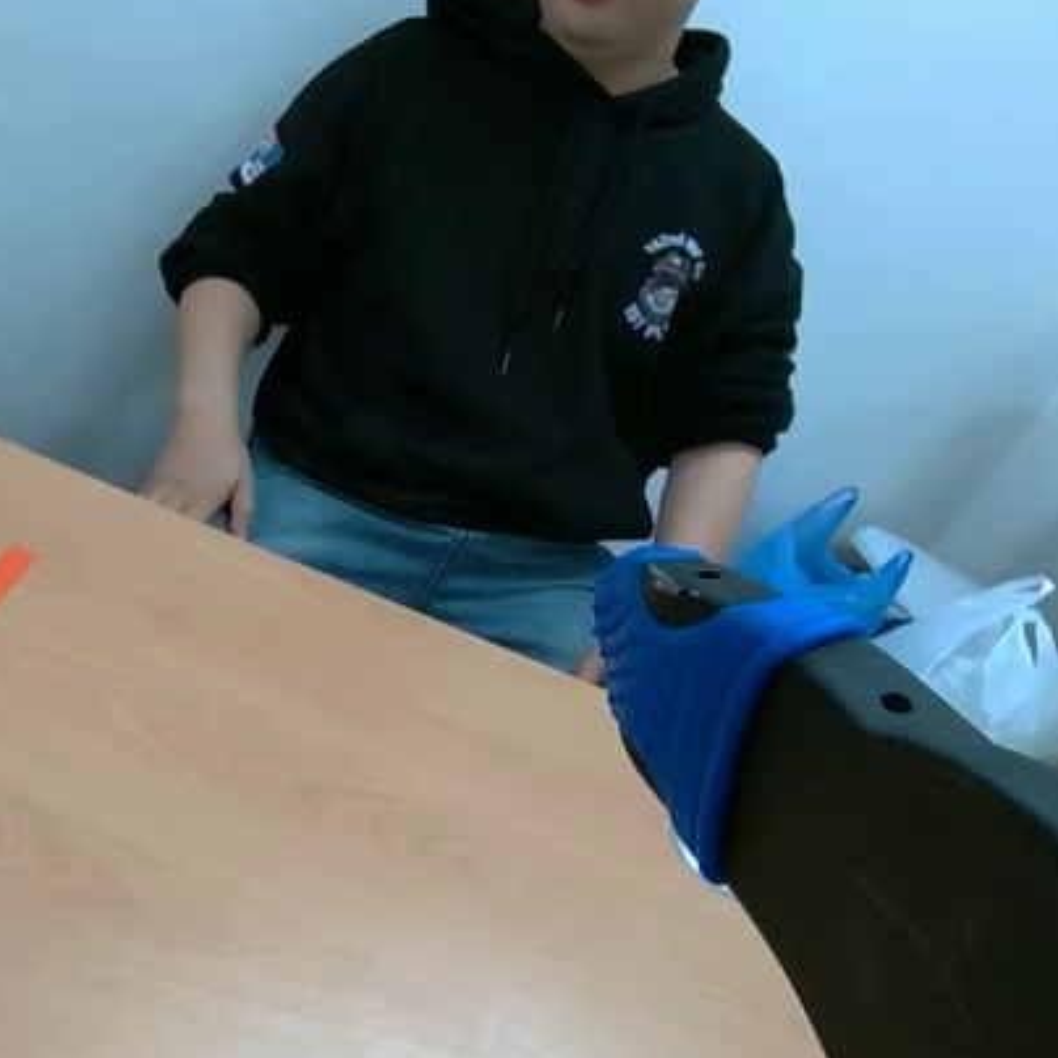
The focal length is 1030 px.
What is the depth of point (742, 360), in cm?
93.5
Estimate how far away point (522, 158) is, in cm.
84.9
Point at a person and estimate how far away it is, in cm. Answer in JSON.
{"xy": [538, 250], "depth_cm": 87.0}
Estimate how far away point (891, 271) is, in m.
1.648
